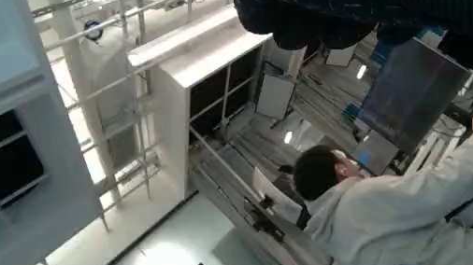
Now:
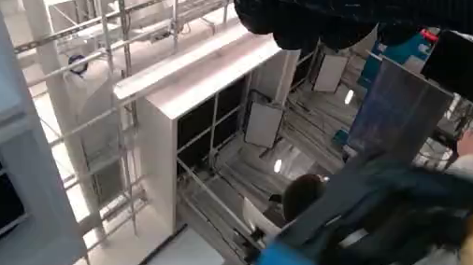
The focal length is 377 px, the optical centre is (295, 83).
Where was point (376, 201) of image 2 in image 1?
moved
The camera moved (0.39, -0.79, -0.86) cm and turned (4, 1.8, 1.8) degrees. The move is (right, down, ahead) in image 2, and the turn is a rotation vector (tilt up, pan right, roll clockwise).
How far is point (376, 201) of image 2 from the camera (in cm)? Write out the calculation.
Same point in image 1: it moved, so can't triangulate
Estimated depth ≈ 18.1 cm
